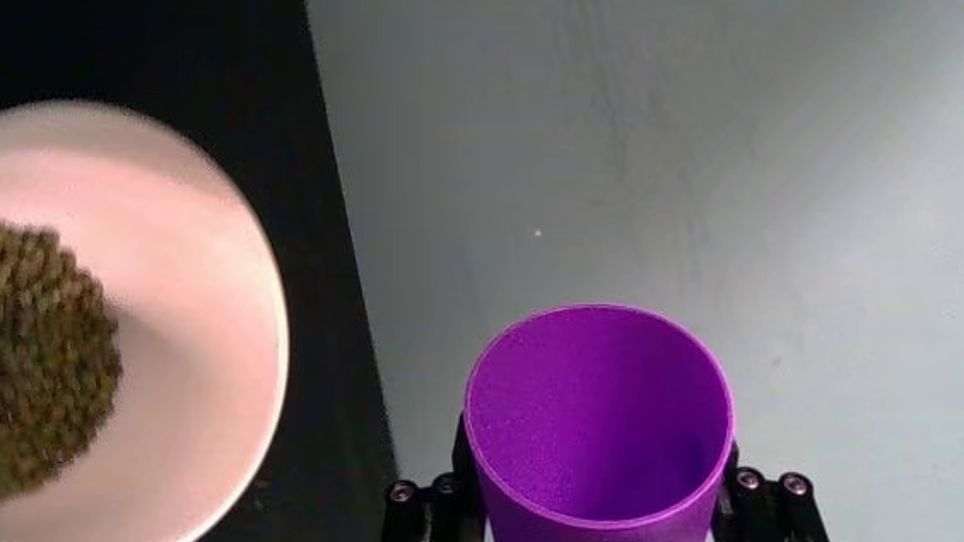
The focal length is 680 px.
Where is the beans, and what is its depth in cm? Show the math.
Pixel: (41, 358)
Opposite edges: (60, 245), (60, 469)
Size in pixels = 469 - 245 = 224 px
Actual size ≈ 7.7 cm
Depth = focal length * actual size / size in pixels = 680 * 7.7 / 224 = 23.4 cm
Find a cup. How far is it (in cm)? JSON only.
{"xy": [597, 416], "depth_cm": 16.2}
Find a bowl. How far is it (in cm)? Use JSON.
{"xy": [188, 289], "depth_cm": 25.7}
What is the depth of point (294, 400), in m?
0.367
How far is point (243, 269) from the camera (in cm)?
25.7
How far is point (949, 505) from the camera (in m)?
0.617
